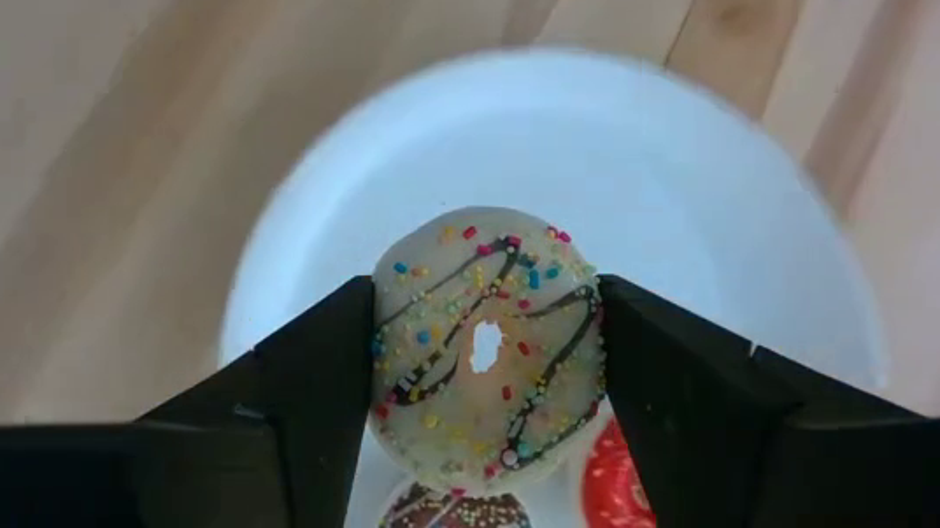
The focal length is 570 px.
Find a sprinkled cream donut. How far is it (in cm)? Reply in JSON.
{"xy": [486, 344], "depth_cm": 9.5}
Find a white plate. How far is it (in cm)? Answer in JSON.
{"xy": [560, 134], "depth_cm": 20.1}
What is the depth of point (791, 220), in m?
0.187
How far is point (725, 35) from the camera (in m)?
0.221
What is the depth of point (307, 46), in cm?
20.9
